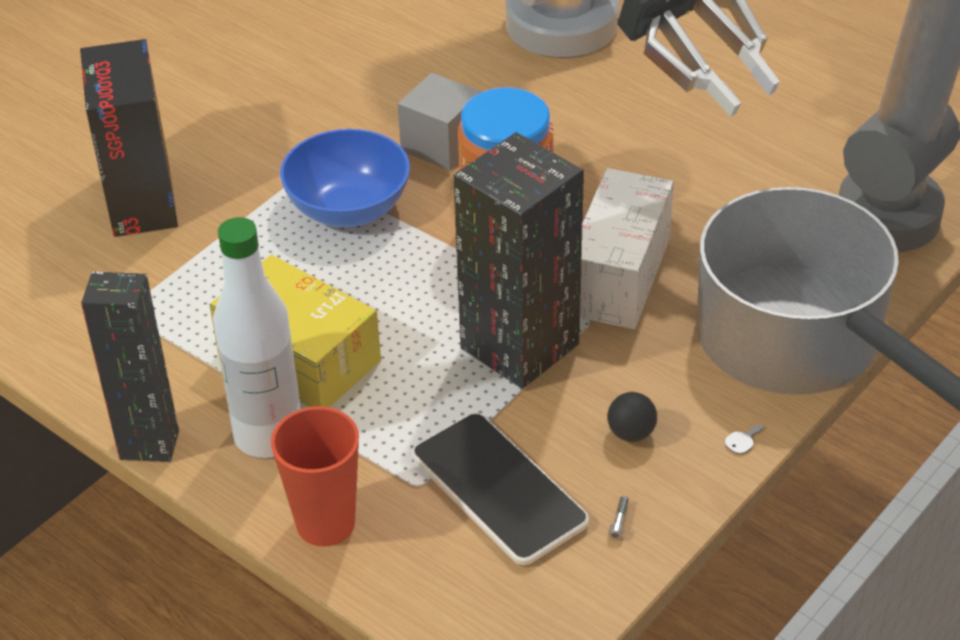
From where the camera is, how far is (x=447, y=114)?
5.719 ft

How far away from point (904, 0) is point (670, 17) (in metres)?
0.50

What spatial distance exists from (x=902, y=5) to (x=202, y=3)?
0.78 meters

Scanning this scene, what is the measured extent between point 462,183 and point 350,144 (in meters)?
0.33

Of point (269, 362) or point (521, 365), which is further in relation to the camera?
point (521, 365)

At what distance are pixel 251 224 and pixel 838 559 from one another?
1373 mm

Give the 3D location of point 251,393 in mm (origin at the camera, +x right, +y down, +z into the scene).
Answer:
(-187, 60, 1448)

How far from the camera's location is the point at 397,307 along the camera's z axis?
163.2 centimetres

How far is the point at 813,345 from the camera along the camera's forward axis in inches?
59.16

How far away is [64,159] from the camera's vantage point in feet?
5.91

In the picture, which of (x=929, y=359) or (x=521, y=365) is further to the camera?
(x=521, y=365)

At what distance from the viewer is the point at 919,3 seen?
4.946 feet

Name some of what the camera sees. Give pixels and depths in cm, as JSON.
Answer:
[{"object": "ball", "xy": [632, 416], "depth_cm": 148.2}, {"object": "bowl", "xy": [345, 176], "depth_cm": 175.7}]

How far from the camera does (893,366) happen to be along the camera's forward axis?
275.4 centimetres

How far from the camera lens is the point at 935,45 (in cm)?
152.2

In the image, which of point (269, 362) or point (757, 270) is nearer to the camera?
point (269, 362)

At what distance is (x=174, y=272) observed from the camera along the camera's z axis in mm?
1672

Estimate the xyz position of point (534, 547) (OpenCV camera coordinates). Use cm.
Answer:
(4.4, 18.2, 141.9)
